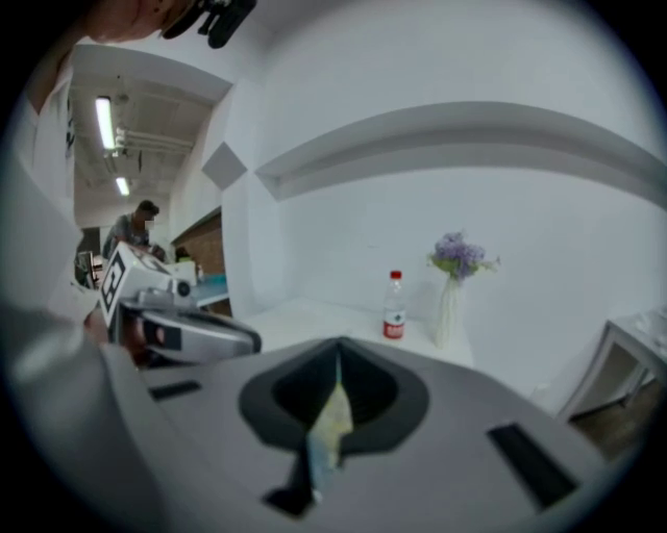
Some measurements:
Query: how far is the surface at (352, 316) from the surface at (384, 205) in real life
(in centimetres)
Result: ~46.7 cm.
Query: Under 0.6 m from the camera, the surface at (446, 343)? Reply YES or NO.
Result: YES.
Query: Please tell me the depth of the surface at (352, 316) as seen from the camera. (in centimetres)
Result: ~62.6 cm.
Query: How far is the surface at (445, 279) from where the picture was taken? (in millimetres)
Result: ~500 mm.
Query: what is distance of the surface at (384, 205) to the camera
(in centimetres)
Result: ~58.0 cm.
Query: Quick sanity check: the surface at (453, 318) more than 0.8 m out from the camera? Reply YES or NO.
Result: NO.
